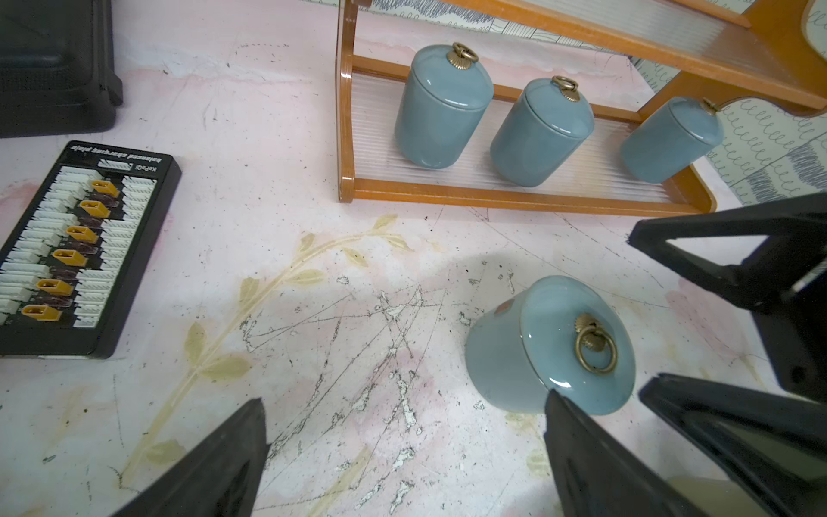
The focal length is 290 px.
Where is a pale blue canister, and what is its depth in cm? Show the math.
Position in the image: (449, 87)
Edge pixels: (403, 93), (481, 116)
Size in the image = √((481 - 403)² + (116 - 93)²) = 81 px
True size ≈ 7.0 cm
Distance = focal length × true size / size in the image = 290 × 7.0 / 81 = 25.1 cm
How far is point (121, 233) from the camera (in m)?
0.197
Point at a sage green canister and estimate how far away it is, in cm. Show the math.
Position in the image: (547, 126)
Edge pixels: (514, 104), (567, 157)
Size in the image = √((567 - 514)² + (157 - 104)²) = 75 px
True size ≈ 7.0 cm
Distance = focal length × true size / size in the image = 290 × 7.0 / 75 = 27.1 cm
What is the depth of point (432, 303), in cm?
25.7
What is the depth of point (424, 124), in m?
0.254
